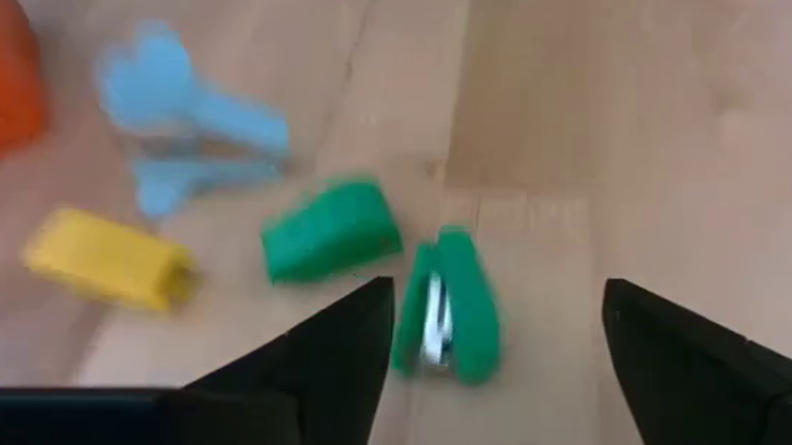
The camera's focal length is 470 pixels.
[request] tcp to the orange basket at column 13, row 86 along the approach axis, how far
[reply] The approach-axis offset between the TCP and the orange basket at column 13, row 86 is 0.071 meters.
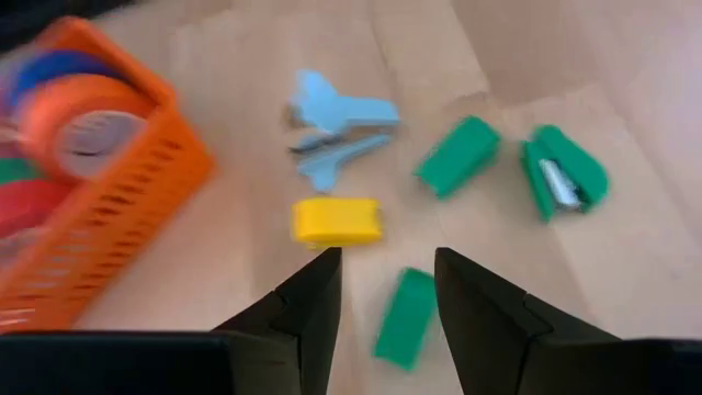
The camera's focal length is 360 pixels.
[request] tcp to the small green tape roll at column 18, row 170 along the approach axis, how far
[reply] The approach-axis offset between the TCP and the small green tape roll at column 18, row 170 is 0.070 meters.
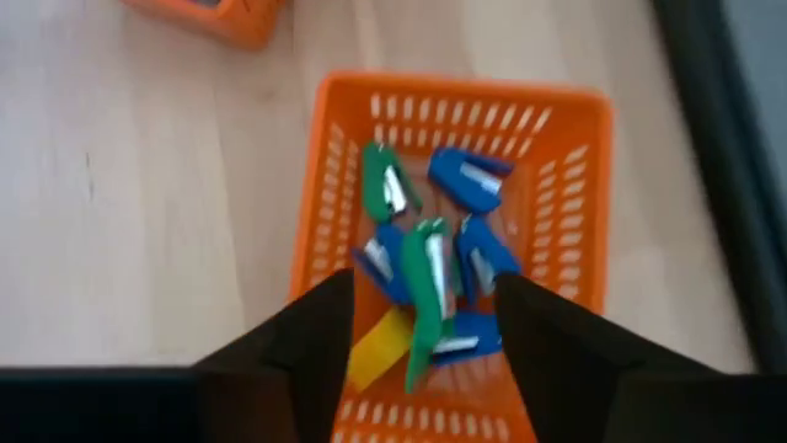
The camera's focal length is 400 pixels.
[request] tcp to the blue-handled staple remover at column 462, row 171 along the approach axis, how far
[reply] The approach-axis offset between the TCP and the blue-handled staple remover at column 462, row 171 is 0.087 meters.
